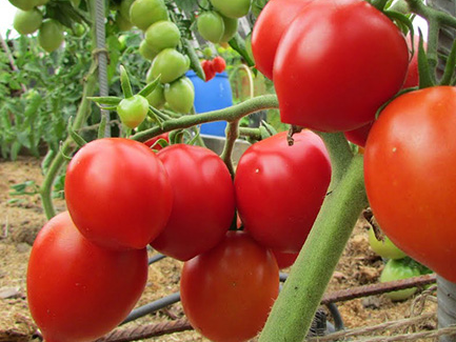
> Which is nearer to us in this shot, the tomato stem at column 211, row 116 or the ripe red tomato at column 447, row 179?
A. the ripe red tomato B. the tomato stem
A
